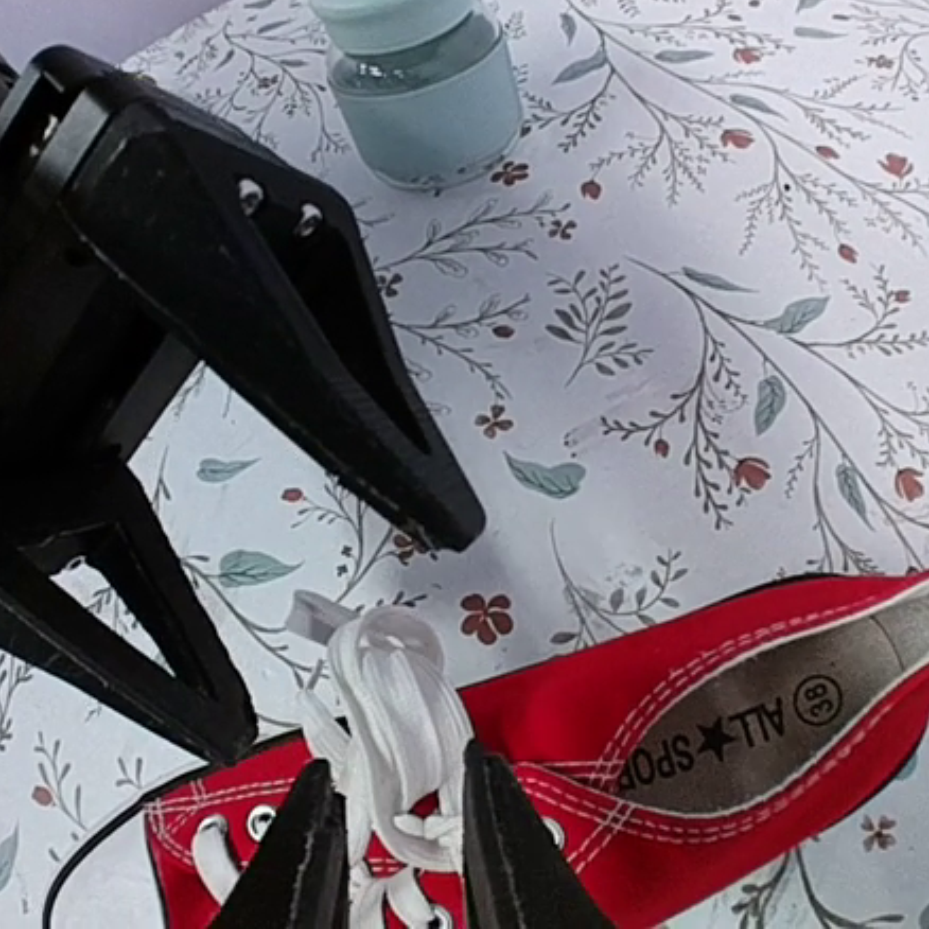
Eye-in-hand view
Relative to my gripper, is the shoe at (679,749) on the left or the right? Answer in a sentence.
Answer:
To bring the tool in line with the shoe at (679,749), nudge it right.
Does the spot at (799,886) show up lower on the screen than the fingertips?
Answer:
Yes.
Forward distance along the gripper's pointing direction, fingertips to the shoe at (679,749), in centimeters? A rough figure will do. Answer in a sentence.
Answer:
Moving straight along its axis, the tool tip reaches the level of the shoe at (679,749) after 4 centimeters.
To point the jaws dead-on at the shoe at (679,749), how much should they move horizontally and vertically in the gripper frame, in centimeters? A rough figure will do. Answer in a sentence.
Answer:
The alignment correction needed for the shoe at (679,749) in gripper coordinates is 7 centimeters to the right and 5 centimeters down.
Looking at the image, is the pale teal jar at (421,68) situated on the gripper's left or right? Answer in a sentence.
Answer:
With the gripper as reference, the pale teal jar at (421,68) sits to the right.
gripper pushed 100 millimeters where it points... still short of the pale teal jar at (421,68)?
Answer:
Yes
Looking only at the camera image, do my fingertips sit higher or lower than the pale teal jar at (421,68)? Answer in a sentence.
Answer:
In the camera image, the fingertips appear lower than the pale teal jar at (421,68).
